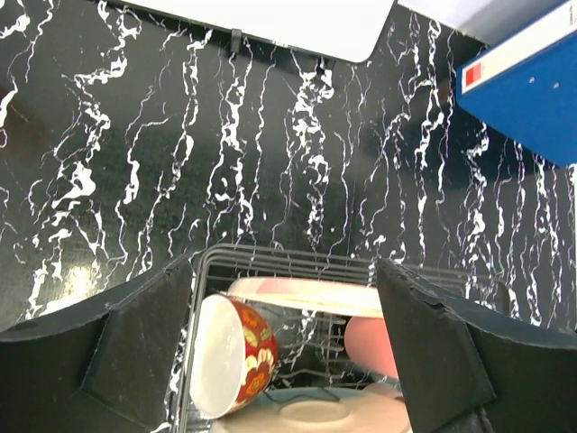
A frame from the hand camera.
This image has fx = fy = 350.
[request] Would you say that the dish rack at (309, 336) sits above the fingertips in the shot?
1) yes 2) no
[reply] 2)
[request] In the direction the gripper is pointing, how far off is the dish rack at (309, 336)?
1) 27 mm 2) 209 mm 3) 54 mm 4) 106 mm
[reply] 4)
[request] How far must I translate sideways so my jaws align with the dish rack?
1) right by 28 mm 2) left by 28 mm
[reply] 1)
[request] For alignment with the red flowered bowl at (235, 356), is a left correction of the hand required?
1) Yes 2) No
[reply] 1)
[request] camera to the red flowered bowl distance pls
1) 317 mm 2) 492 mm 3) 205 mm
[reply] 1)
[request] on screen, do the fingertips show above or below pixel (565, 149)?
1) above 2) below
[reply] 2)
